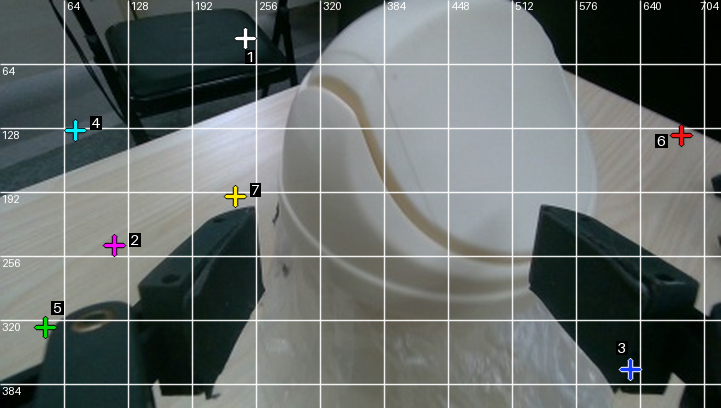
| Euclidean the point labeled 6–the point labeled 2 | 0.596 m. |
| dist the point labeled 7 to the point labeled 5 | 0.155 m. |
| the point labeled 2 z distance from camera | 0.282 m. |
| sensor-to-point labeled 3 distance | 0.066 m. |
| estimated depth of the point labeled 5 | 0.239 m. |
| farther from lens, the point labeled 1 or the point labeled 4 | The point labeled 4. |
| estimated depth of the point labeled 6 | 0.431 m. |
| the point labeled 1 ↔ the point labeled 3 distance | 1.113 m. |
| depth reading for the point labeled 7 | 0.323 m. |
